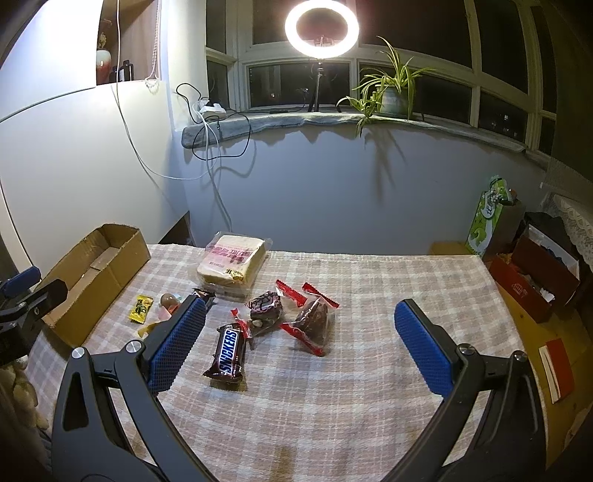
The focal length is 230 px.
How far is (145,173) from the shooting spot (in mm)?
567

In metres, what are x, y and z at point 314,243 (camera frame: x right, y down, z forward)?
(0.058, 0.034, 0.843)

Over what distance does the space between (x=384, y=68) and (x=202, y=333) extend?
150.6 cm

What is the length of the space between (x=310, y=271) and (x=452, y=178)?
644 mm

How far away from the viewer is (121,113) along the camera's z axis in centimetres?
41.0

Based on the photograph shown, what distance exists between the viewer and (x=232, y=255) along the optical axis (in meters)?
0.329

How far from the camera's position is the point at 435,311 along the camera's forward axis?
0.258 metres

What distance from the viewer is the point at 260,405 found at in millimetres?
177

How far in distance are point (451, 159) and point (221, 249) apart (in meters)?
0.741

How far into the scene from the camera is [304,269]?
347mm

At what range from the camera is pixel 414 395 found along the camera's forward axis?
0.168 metres

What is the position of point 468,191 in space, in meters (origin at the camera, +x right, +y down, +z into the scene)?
(0.619, -0.157, 0.651)

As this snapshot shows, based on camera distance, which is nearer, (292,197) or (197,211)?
(292,197)

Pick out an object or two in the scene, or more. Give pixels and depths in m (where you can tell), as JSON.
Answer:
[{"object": "dark packet", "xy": [265, 306], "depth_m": 0.253}, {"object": "green bag", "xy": [489, 219], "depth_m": 0.595}, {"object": "red box", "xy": [537, 286]}, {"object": "bread", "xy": [234, 261], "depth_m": 0.312}]

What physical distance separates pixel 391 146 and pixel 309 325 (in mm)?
610

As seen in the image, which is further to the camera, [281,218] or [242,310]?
[281,218]

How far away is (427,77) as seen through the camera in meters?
1.017

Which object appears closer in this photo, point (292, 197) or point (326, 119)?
point (326, 119)
